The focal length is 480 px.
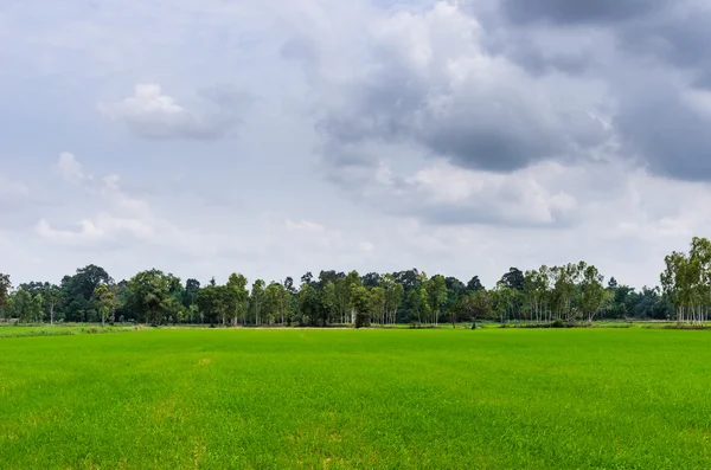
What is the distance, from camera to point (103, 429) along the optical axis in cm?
1441

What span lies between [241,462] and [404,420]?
533 centimetres

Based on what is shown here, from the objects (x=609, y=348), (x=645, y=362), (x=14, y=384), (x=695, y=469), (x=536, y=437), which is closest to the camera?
(x=695, y=469)

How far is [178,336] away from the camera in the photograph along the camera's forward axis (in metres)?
66.4

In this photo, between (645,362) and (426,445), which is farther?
(645,362)

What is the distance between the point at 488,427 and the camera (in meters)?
14.2

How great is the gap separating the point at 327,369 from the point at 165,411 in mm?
10905

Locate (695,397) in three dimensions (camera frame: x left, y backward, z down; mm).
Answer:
(-12836, -18328, 6138)

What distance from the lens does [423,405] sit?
16.9 m

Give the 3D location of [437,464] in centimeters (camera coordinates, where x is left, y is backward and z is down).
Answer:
(-197, -1157, 549)

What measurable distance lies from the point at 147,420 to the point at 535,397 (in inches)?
539

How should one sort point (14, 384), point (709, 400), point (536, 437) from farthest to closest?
1. point (14, 384)
2. point (709, 400)
3. point (536, 437)

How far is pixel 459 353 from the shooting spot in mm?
36250

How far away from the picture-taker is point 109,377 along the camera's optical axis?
963 inches

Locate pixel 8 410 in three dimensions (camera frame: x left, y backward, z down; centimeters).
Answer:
(1232, -1723, 624)

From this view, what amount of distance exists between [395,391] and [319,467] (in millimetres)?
8374

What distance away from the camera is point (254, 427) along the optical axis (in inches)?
567

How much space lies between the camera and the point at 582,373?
80.0ft

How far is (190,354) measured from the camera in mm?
37281

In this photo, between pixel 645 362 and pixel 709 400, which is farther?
pixel 645 362

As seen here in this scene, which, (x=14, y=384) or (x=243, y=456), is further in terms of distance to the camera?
(x=14, y=384)

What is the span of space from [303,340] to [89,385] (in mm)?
34486

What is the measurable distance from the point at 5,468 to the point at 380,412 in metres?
10.2
